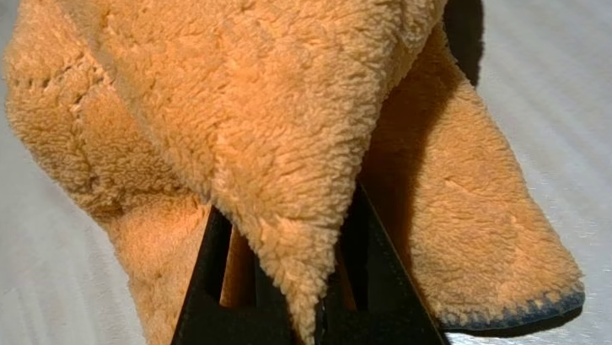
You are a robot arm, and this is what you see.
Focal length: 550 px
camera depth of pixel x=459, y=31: 19.3 centimetres
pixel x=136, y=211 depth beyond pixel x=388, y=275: 4.9 centimetres
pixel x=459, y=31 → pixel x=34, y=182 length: 17.2 centimetres
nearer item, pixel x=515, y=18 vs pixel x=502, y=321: Pixel x=502, y=321
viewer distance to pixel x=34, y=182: 21.4 centimetres
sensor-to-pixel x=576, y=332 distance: 14.9 centimetres
